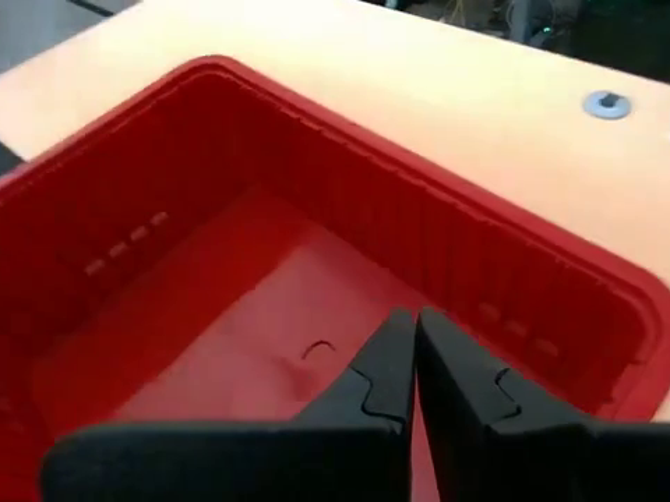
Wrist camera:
Compute the depth of the bare red floor seen at (242, 347) in camera coordinates. Answer in cm. approx. 50.7 centimeters
farther from camera: point (511, 219) or point (76, 400)? point (76, 400)
What distance separates point (610, 195) from the camera? Answer in cm. approx. 54.5 centimeters
